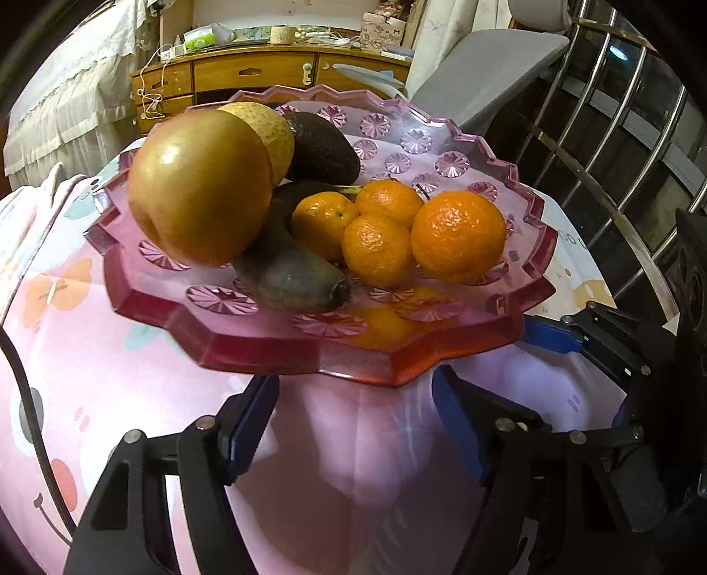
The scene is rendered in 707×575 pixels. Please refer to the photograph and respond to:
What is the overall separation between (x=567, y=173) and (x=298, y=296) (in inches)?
24.80

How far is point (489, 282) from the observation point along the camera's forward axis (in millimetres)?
114

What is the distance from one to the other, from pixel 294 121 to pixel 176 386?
185 mm

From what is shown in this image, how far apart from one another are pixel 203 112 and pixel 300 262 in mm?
71

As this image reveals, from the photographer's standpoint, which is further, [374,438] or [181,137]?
[374,438]

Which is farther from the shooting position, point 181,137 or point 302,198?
point 302,198

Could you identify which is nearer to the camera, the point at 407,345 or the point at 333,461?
the point at 407,345

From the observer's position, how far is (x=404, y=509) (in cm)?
9.9

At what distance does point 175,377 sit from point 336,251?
110 mm

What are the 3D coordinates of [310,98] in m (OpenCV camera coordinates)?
(-0.040, -0.194, 0.208)

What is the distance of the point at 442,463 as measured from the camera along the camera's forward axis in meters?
0.114

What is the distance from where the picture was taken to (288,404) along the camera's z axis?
0.397 feet

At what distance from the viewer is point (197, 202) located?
70 mm

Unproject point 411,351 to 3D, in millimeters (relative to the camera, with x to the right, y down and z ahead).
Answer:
(15, 13, 69)

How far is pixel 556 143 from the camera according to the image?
1.358 feet

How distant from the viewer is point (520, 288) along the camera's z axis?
9.4 centimetres

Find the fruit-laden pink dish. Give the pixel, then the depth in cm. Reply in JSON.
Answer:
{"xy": [398, 354], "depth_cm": 6.7}

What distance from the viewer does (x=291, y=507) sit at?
93mm
